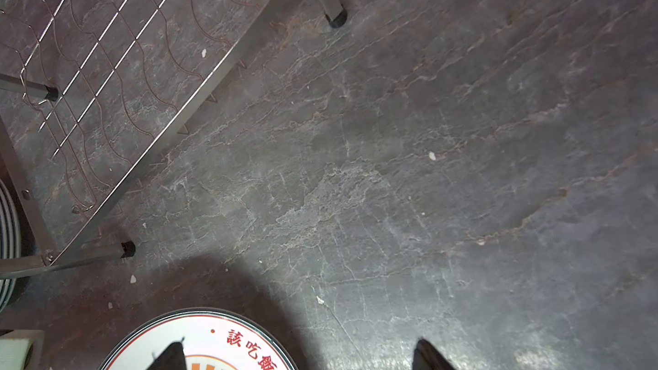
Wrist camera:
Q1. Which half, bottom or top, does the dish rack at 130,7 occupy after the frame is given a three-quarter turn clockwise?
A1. bottom

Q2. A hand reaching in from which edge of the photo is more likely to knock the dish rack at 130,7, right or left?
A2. left

